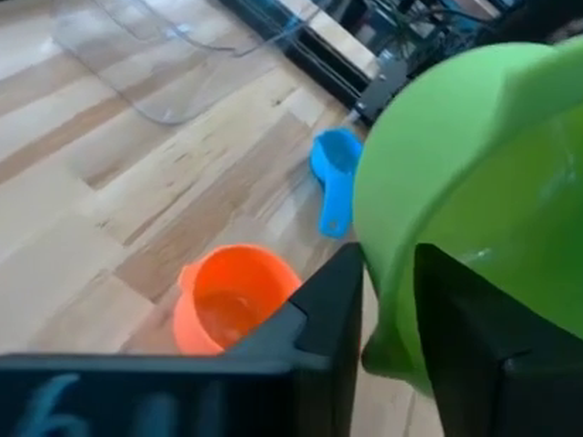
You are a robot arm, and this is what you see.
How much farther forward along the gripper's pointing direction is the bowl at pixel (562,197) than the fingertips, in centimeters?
3 centimeters
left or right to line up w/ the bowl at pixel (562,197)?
Right
